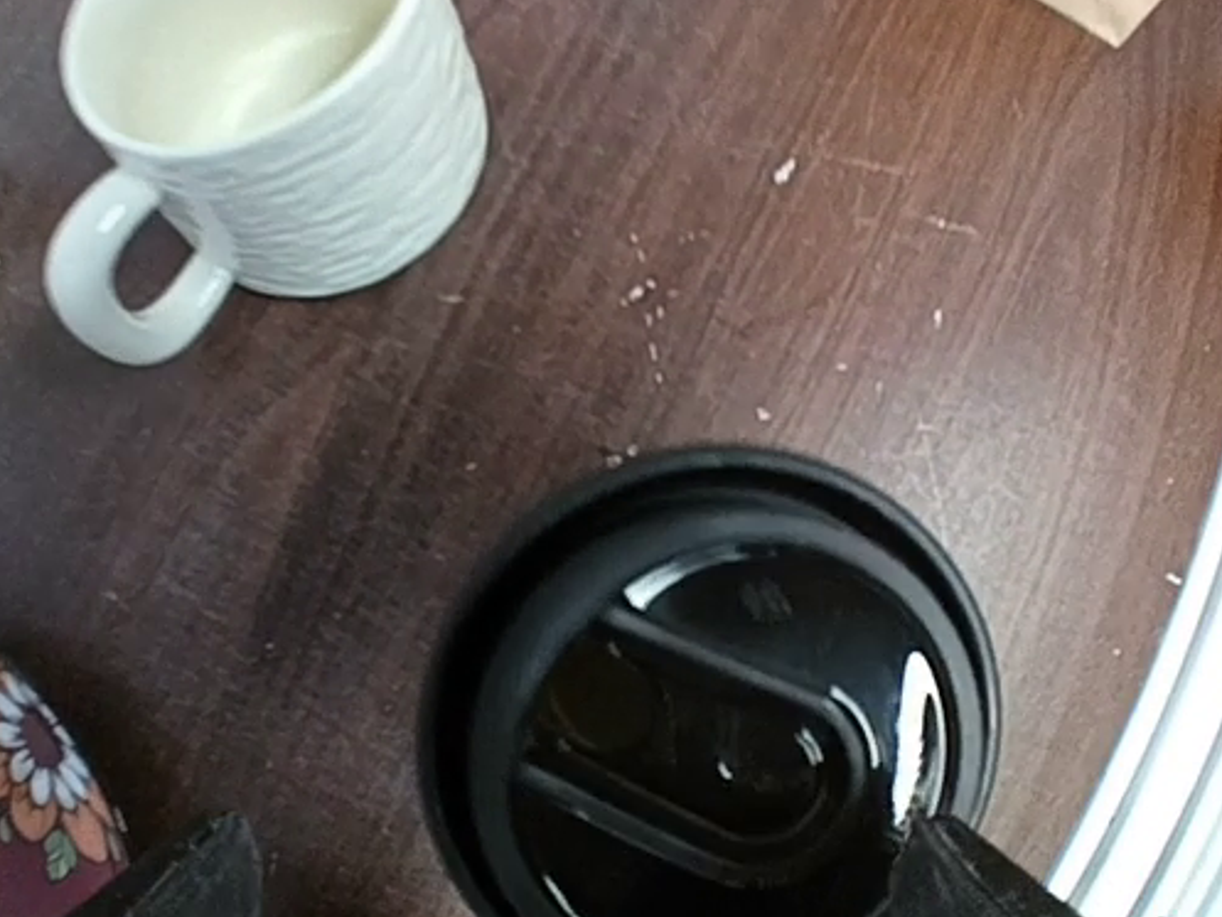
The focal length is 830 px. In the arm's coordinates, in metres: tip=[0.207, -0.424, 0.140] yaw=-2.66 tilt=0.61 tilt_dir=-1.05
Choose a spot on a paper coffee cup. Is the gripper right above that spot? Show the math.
Paper coffee cup: pixel (709, 748)
Going straight down, the gripper lands at: (582, 828)
Offset right in the picture ≈ 0.018 m
Offset up in the picture ≈ 0.012 m
Picture right, in the arm's axes = (cos(yaw), sin(yaw)) = (cos(-2.66), sin(-2.66)) = (-0.886, -0.463)
Picture up, in the arm's axes = (-sin(yaw), cos(yaw)) = (0.463, -0.886)
Move = offset right × picture right + offset up × picture up = 0.018 × (-0.886, -0.463) + 0.012 × (0.463, -0.886) = (-0.010, -0.019) m
New position = tip + move = (0.207, -0.424) + (-0.010, -0.019) = (0.197, -0.443) m
Distance to move = √((-0.010)² + (-0.019)²) = 0.021 m
Lined up (within 0.02 m)? 0.021 ≥ 0.02, so no
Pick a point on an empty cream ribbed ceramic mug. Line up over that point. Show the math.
Empty cream ribbed ceramic mug: pixel (281, 74)
Going straight down, the gripper lands at: (582, 828)
Offset right in the picture ≈ -0.098 m
Offset up in the picture ≈ 0.191 m
Picture right, in the arm's axes = (cos(yaw), sin(yaw)) = (cos(-2.66), sin(-2.66)) = (-0.886, -0.463)
Picture up, in the arm's axes = (-sin(yaw), cos(yaw)) = (0.463, -0.886)
Move = offset right × picture right + offset up × picture up = -0.098 × (-0.886, -0.463) + 0.191 × (0.463, -0.886) = (0.175, -0.124) m
New position = tip + move = (0.207, -0.424) + (0.175, -0.124) = (0.382, -0.548) m
Distance to move = √(0.175² + (-0.124)²) = 0.214 m
Already lined up (within 0.02 m)? 0.214 ≥ 0.02, so no
